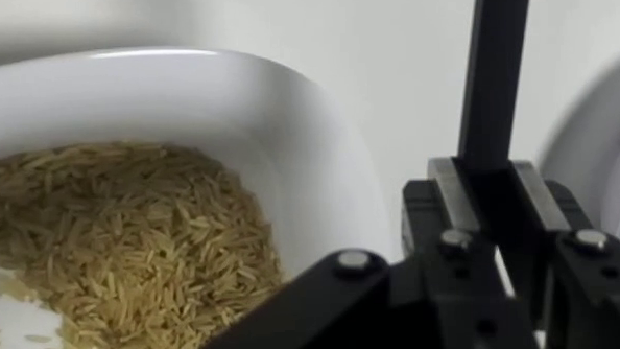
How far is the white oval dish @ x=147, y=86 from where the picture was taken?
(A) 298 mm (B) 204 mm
(B)

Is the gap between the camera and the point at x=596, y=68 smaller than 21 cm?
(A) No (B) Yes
(A)

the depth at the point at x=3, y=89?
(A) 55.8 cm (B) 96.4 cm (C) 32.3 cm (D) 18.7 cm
(D)

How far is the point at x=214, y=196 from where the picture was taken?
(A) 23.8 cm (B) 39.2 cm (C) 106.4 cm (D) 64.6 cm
(A)

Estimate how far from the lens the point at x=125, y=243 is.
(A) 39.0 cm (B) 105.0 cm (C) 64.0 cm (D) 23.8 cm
(D)

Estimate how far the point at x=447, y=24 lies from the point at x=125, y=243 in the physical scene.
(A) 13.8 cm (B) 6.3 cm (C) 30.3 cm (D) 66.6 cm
(A)

